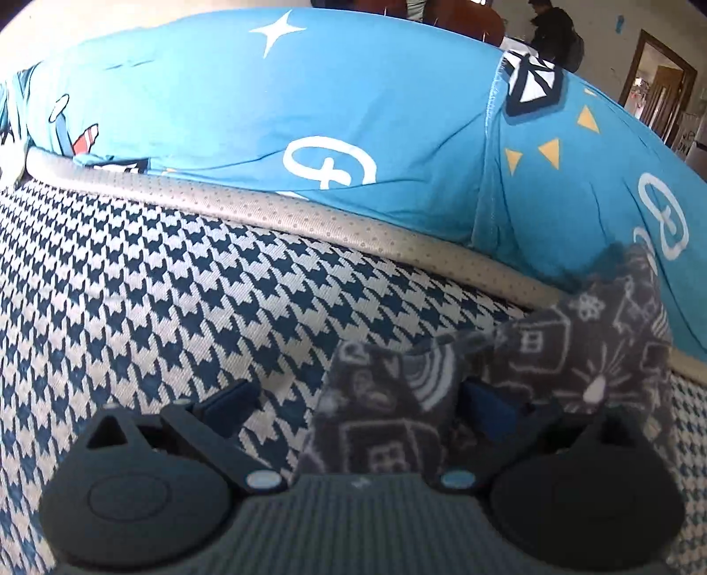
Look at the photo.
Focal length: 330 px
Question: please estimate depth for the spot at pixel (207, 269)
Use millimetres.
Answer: 197 millimetres.

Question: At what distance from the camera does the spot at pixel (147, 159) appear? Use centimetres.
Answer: 25.7 centimetres.

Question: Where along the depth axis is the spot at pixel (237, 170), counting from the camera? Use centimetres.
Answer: 24.8 centimetres.

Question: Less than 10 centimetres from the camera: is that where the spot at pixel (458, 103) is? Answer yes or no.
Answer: No.

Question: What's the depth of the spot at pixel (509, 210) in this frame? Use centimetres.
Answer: 21.7 centimetres.

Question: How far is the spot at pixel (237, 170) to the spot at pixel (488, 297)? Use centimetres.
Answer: 22.4 centimetres.

